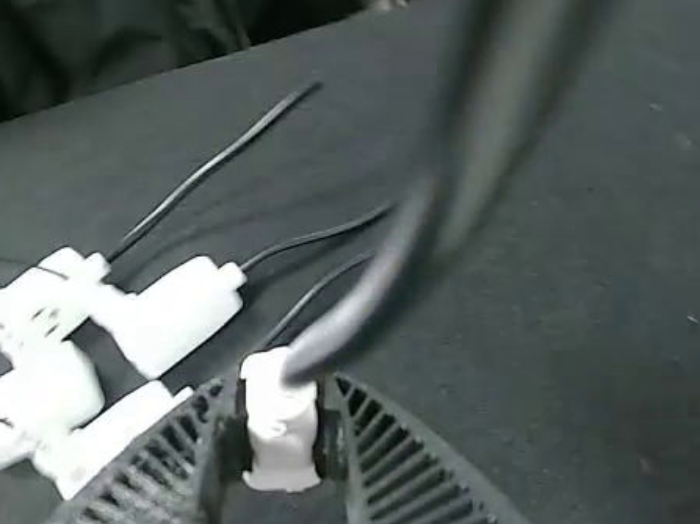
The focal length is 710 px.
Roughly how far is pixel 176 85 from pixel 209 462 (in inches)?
13.99

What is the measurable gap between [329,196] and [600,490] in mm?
174

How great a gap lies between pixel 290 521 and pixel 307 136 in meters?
0.196

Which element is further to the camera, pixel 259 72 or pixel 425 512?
pixel 259 72

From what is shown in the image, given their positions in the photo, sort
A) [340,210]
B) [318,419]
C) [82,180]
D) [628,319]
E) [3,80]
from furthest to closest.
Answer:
[3,80] > [82,180] > [340,210] > [628,319] > [318,419]

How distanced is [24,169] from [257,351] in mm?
216

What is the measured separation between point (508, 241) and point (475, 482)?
8.02 inches

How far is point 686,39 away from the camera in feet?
1.105

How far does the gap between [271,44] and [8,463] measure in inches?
10.54

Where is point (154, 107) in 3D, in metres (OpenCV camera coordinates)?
(-0.114, -0.090, 0.416)

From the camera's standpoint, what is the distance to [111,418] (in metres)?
0.258

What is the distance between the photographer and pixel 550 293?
0.271 meters

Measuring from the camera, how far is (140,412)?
257 mm

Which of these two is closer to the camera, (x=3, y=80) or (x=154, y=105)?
(x=154, y=105)

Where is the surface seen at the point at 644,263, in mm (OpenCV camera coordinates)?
(109, 1, 269)

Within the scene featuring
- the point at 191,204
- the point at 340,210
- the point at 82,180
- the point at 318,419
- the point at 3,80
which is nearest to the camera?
the point at 318,419

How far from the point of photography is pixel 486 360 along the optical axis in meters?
0.260

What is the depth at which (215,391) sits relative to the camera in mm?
126

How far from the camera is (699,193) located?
0.282m

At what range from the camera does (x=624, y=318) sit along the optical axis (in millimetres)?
257

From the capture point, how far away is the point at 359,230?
0.315m

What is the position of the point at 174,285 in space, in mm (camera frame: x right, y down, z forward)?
(-72, 10, 291)

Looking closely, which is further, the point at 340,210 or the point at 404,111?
the point at 404,111
